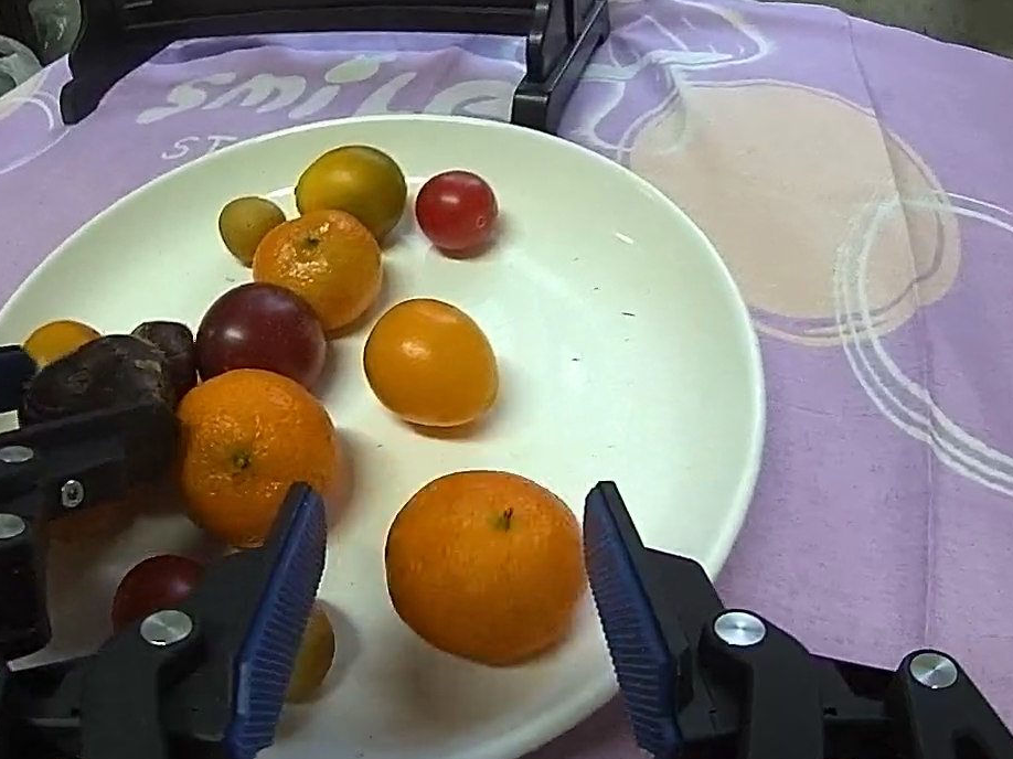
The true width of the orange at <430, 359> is 0.037m.
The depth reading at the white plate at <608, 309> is 0.220m.
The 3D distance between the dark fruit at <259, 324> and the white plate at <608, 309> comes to 0.111m.
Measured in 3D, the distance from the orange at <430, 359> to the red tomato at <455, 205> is 0.078m.
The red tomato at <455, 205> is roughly 0.029m across.
